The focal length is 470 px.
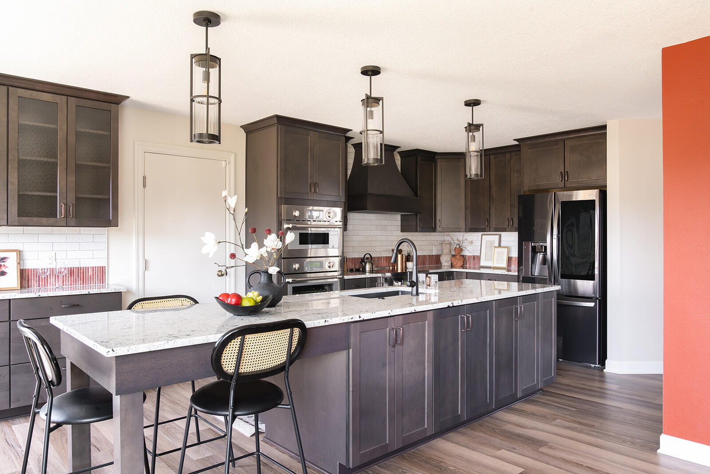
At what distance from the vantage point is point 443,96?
4211mm

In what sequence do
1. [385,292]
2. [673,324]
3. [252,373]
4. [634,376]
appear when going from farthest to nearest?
[634,376] > [385,292] > [673,324] > [252,373]

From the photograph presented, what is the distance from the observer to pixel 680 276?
9.95ft

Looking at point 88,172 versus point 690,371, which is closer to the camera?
point 690,371

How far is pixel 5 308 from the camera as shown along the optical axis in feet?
11.6

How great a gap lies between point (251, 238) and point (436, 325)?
8.75ft

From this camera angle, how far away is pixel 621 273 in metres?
4.97

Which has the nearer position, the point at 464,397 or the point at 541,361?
the point at 464,397

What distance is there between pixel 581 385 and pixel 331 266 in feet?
9.11

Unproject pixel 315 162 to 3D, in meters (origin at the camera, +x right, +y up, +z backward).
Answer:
(-0.43, 0.82, -5.19)

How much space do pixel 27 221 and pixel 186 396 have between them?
6.29ft

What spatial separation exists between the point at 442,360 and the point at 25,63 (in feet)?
11.9

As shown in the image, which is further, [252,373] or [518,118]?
[518,118]

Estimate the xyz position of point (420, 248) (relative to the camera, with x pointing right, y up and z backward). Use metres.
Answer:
(0.99, -0.18, -7.21)

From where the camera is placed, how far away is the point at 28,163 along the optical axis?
3768 millimetres

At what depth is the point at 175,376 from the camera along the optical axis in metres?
2.01

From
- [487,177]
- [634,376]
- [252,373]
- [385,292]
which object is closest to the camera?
[252,373]

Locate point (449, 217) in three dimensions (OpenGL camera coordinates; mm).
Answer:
(1384, 283, -6957)

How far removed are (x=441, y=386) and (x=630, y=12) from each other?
8.29 ft

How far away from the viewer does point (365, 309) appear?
2854 millimetres

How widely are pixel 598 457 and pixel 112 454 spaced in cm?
302

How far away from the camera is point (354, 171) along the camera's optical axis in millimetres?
6195

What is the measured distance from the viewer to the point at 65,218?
12.9ft
